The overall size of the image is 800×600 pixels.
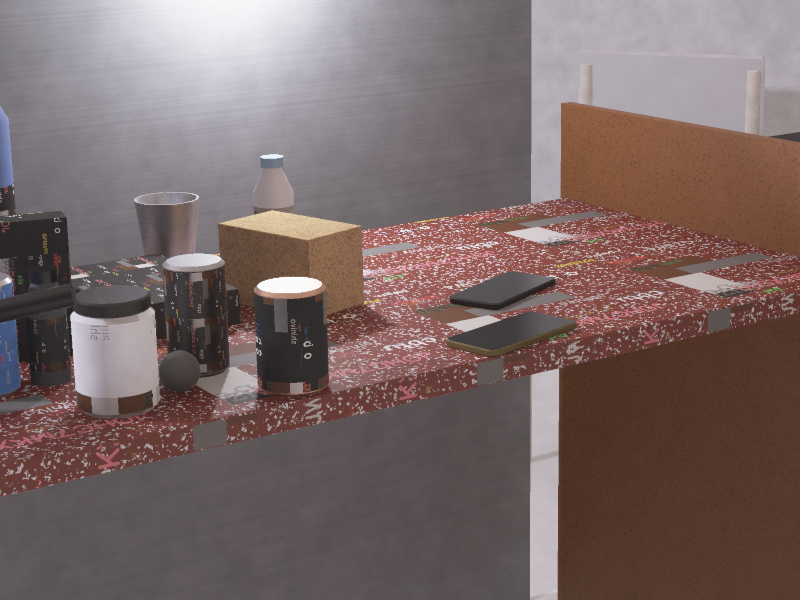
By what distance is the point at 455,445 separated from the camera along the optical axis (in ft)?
9.026

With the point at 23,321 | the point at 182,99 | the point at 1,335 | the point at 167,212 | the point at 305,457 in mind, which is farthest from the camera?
the point at 305,457

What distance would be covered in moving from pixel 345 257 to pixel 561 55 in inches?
90.01

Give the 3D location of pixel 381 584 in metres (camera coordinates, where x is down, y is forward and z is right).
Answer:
(0.471, 2.726, -0.031)

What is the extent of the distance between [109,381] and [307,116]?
3.056 feet

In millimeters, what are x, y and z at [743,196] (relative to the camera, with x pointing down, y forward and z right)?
(-144, 2287, 477)

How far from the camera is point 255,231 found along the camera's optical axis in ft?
6.518

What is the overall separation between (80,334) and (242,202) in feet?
2.767

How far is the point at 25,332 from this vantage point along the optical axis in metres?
1.810

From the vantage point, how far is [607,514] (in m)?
2.659

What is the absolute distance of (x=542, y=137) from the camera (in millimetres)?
4226

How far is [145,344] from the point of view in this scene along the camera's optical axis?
1.620 m

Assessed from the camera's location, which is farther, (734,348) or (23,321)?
(734,348)

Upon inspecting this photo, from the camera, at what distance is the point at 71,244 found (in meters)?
2.293

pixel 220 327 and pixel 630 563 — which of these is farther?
pixel 630 563

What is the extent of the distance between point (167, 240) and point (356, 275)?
287 mm

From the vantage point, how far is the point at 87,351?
1608mm
